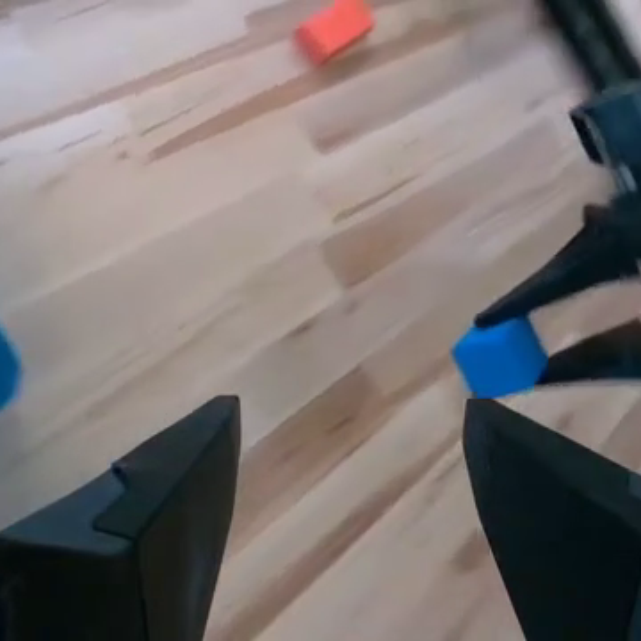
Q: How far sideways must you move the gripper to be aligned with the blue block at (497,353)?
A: 3.1 inches right.
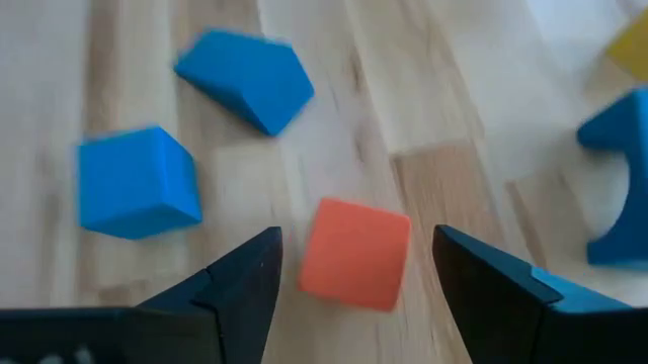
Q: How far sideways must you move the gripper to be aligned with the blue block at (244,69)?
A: 1.8 inches left.
